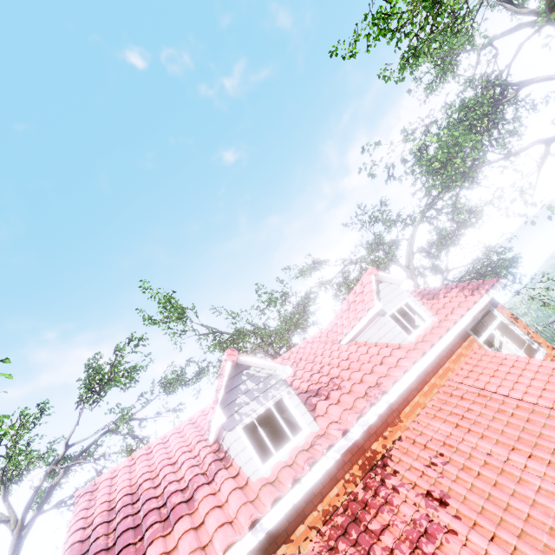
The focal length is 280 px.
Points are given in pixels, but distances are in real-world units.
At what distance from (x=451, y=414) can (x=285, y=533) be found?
5.04m

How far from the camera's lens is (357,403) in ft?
23.2

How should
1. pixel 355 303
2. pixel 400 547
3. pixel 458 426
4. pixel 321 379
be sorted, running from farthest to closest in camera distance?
pixel 355 303 → pixel 321 379 → pixel 458 426 → pixel 400 547

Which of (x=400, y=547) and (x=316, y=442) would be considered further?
(x=316, y=442)

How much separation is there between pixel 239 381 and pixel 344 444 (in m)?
2.83

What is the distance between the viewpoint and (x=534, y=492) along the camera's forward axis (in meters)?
5.14

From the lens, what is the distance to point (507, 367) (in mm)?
8180

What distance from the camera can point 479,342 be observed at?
969 centimetres

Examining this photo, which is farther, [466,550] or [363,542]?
[363,542]

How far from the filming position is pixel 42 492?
56.0 feet

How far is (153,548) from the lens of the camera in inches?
209

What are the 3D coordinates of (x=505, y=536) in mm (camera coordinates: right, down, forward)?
(3852, 4380, 4695)

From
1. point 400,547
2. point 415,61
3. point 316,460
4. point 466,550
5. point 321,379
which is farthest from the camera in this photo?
point 415,61

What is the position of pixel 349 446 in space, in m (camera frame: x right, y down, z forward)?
(1.77, 4.12, 6.77)

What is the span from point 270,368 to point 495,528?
514cm

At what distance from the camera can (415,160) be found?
1627cm

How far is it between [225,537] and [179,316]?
15485mm

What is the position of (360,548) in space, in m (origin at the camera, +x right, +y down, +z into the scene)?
(1.56, 5.10, 5.22)

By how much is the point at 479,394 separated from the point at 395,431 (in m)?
2.66

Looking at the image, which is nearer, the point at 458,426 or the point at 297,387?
the point at 458,426

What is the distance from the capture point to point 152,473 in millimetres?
7984

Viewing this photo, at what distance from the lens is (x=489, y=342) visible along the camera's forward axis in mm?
11883

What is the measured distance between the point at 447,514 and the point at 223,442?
5078mm
